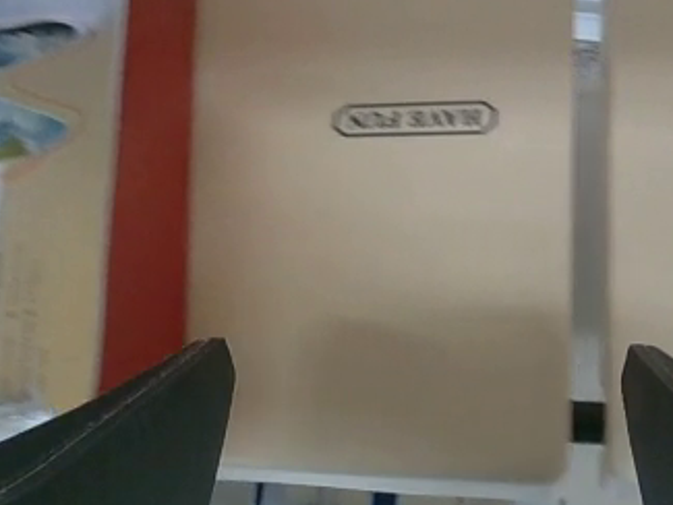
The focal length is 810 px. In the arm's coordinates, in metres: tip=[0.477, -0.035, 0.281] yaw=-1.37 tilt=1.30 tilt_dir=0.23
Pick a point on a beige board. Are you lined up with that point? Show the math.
Beige board: pixel (386, 236)
Where the gripper would land, going straight down: (434, 406)
Error right in the image ≈ -0.012 m
Error up in the image ≈ 0.041 m
Image right, in the arm's axes = (cos(yaw), sin(yaw)) = (cos(-1.37), sin(-1.37)) = (0.199, -0.980)
Image up, in the arm's axes = (-sin(yaw), cos(yaw)) = (0.980, 0.199)
Move = error right × image right + error up × image up = -0.012 × (0.199, -0.980) + 0.041 × (0.980, 0.199) = (0.038, 0.020) m
Goal = tip + move = (0.477, -0.035) + (0.038, 0.020) = (0.515, -0.015) m
Length of the move = √(0.038² + 0.020²) = 0.043 m
Lined up (within 0.02 m)? 0.043 ≥ 0.02, so no
